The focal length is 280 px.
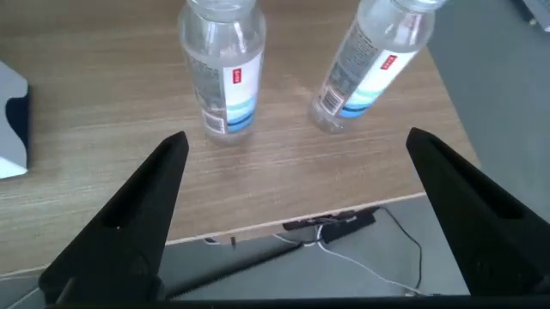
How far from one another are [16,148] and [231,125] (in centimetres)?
20.9

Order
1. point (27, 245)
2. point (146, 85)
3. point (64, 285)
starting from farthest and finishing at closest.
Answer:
point (146, 85) > point (27, 245) > point (64, 285)

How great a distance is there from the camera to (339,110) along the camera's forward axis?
11.95 inches

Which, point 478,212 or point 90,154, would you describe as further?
point 90,154

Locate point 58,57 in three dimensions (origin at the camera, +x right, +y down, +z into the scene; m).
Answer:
(-0.248, -0.109, 0.323)

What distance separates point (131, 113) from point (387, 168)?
0.301 m

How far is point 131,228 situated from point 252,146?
250mm

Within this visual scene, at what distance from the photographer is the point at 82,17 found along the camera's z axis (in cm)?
34.4

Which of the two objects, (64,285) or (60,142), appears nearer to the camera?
(64,285)

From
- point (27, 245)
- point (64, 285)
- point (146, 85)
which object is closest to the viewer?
point (64, 285)

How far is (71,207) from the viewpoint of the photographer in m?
0.273

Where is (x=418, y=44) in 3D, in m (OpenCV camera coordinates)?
(0.108, -0.083, 0.214)

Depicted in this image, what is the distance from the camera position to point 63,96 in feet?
1.012

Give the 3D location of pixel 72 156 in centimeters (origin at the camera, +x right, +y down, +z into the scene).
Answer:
(-20.8, 0.4, 28.8)

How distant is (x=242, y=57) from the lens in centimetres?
17.9

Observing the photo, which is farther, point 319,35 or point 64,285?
point 319,35

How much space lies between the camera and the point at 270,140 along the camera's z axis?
1.078 feet

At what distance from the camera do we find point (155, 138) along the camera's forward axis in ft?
1.011

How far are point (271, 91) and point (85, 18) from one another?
244mm

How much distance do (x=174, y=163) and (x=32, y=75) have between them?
1.060ft

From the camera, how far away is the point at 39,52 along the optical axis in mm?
321

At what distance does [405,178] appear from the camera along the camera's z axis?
0.337 m

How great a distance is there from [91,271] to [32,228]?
274 millimetres
